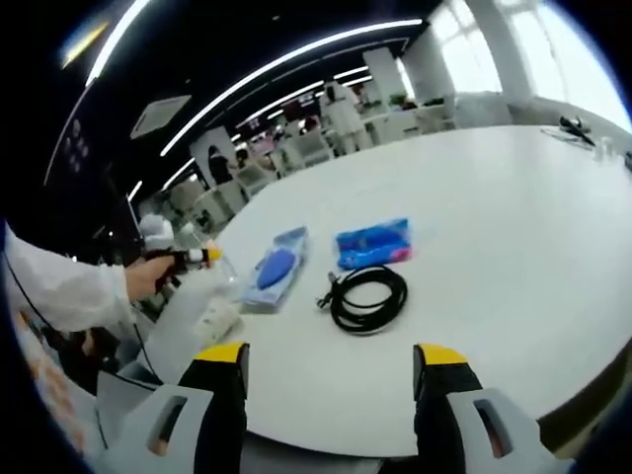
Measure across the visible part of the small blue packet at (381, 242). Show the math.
Real size ≈ 12.6 cm
Endpoints: (338, 250), (408, 238)
Apparent size = √((408 − 338)² + (250 − 238)²) = 71 px
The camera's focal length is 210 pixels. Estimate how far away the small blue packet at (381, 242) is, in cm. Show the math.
Depth = focal length × real size ÷ apparent size = 210 × 12.6 ÷ 71 = 37.3 cm
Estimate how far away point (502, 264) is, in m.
0.22
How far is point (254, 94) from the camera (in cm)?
424.8
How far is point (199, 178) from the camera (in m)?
4.58
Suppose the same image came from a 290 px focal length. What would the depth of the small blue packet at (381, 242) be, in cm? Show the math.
Depth = focal length × real size ÷ apparent size = 290 × 12.6 ÷ 71 = 51.5 cm
